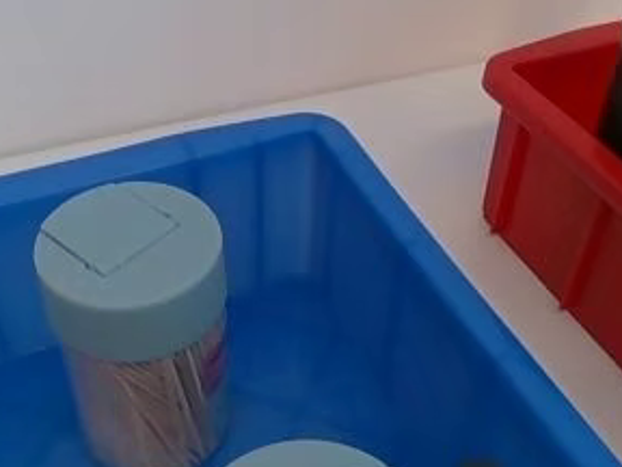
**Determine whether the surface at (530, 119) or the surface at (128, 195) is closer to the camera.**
surface at (128, 195)

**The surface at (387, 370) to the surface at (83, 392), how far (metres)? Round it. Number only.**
0.10

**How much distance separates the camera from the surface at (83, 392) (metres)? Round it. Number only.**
0.23

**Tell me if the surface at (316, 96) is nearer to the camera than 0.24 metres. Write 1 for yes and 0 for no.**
0

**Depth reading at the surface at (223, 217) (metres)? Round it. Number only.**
0.29

